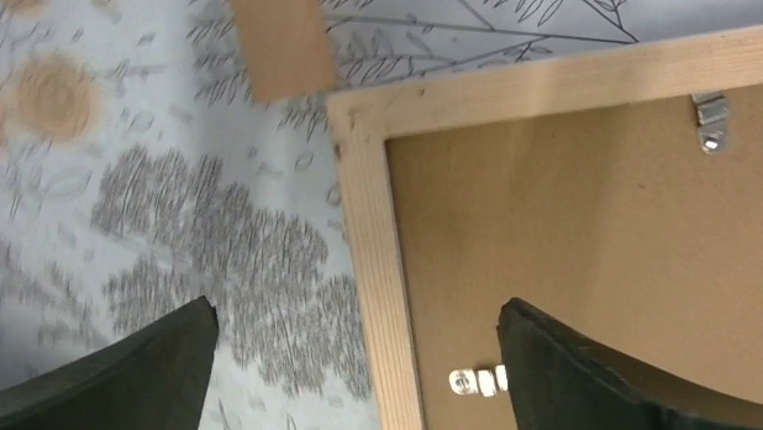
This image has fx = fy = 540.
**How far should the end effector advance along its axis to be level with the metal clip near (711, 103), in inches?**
~2.0 inches

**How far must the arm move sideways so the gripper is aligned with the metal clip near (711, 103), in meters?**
right by 0.105 meters

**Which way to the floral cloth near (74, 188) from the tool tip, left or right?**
left

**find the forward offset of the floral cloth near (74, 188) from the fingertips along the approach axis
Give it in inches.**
~2.4 inches

